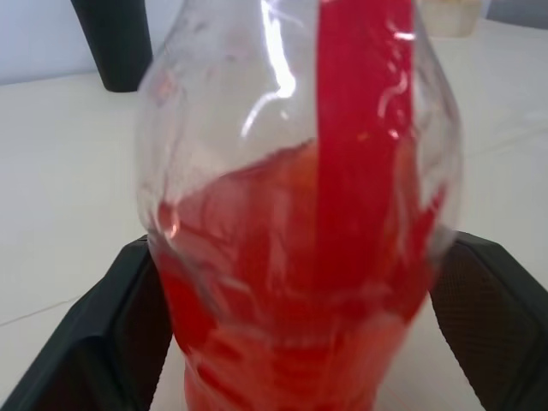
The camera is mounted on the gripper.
| measured depth of pixel (494, 263) (cm) | 7 |
| pixel (461, 21) distance from viewpoint (cm) | 48 |
| pixel (497, 303) → pixel (80, 324) length (cm) | 8 |
| pixel (494, 294) or pixel (544, 142) nearer camera | pixel (494, 294) |
| Euclidean distance pixel (494, 294) to pixel (461, 21) (cm) | 56 |
| lens-to-pixel (138, 259) distance (cm) | 7 |
| camera depth of pixel (497, 303) (cm) | 7 |
